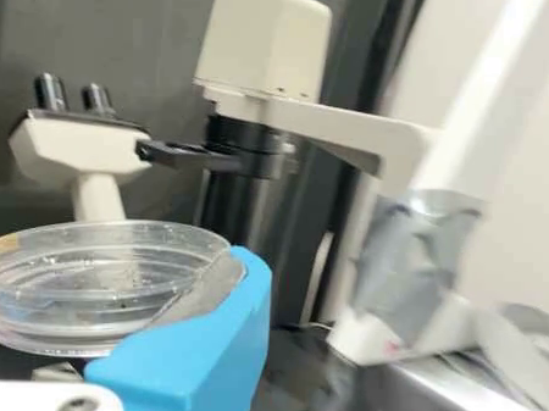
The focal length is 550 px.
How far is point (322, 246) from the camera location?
44.14 inches

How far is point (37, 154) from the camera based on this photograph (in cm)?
46.4

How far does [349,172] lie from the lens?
3.565 ft

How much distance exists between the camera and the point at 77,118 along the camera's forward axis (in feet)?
1.647

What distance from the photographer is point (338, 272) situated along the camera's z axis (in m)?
1.145

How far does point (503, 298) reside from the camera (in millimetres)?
916

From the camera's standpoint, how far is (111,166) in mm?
506

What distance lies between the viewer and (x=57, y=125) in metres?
0.484

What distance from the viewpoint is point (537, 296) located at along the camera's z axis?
88.5cm
